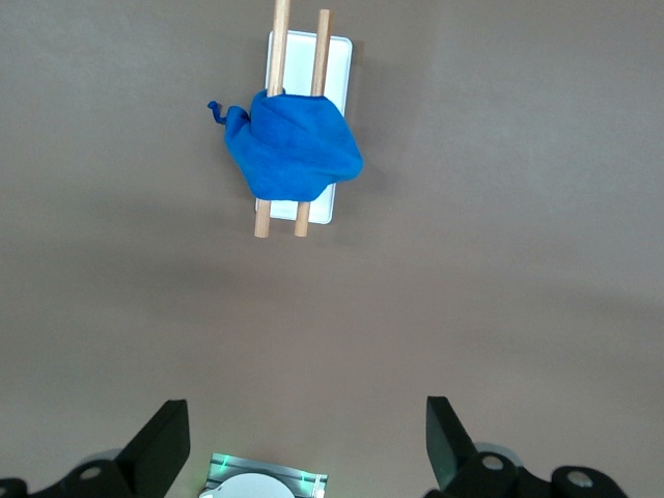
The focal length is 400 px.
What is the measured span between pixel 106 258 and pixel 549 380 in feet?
2.261

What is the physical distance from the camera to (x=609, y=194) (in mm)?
548

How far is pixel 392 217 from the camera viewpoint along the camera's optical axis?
56.0 cm

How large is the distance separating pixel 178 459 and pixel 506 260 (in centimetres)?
52.9

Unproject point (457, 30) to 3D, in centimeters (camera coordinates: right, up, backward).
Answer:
(15.4, 28.2, -50.4)

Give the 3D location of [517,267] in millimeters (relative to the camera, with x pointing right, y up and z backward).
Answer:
(261, -19, -574)

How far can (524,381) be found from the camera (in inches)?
24.23

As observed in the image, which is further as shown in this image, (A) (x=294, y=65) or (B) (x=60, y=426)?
(B) (x=60, y=426)

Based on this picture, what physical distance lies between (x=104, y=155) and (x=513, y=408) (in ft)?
2.329

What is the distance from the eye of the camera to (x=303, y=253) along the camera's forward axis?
0.575 metres

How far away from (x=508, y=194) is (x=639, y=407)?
0.405m

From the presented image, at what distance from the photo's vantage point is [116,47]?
1.689 feet

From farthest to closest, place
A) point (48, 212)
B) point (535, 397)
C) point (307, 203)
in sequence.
point (535, 397), point (48, 212), point (307, 203)

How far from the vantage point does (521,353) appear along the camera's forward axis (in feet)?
1.984

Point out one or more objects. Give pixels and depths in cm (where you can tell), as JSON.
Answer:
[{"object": "towel", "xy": [295, 150], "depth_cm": 41.2}, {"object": "rack", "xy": [335, 60]}]

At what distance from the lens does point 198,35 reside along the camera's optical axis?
1.674ft

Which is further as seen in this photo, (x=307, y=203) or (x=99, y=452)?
(x=99, y=452)

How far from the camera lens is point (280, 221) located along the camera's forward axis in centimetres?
56.5
